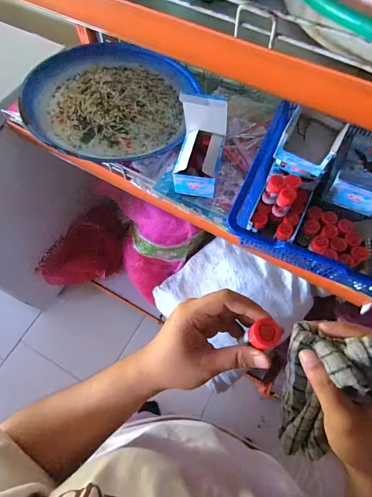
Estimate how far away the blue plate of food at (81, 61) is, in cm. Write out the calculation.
Edge pixels: (20, 91), (200, 91)
Physical size ≈ 40.3 cm
Apparent size = 200 − 20 = 180 px
Focal length ≈ 320 px
Distance = focal length × physical size / apparent size = 320 × 40.3 / 180 = 71.6 cm
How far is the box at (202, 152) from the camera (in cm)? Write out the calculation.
Edge pixels: (204, 95), (195, 196)
Physical size ≈ 17.4 cm
Apparent size = √((204 − 195)² + (196 − 95)²) = 101 px
Distance = focal length × physical size / apparent size = 320 × 17.4 / 101 = 55.1 cm
